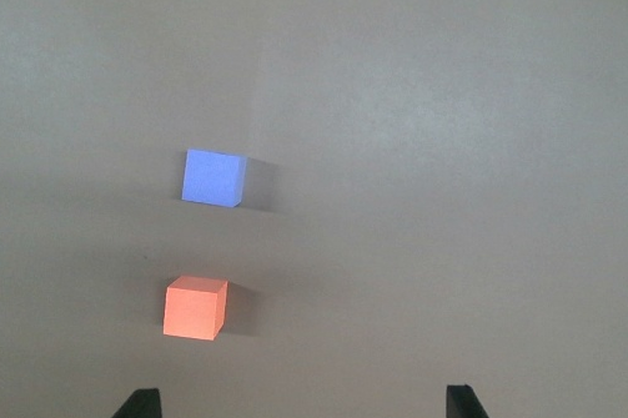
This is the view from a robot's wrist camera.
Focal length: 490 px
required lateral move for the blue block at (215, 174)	Left.
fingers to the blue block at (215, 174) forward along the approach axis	405 mm.
